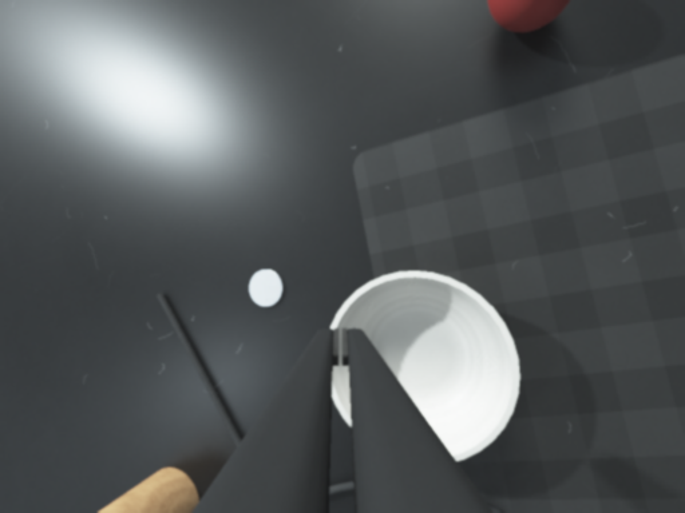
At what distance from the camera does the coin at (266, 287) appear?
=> 9.5 in
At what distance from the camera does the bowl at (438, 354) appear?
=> 8.0 in
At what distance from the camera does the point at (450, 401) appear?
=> 7.8 in
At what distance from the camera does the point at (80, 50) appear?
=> 12.1 in
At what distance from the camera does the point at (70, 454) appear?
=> 11.5 in
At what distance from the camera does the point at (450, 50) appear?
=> 8.4 in
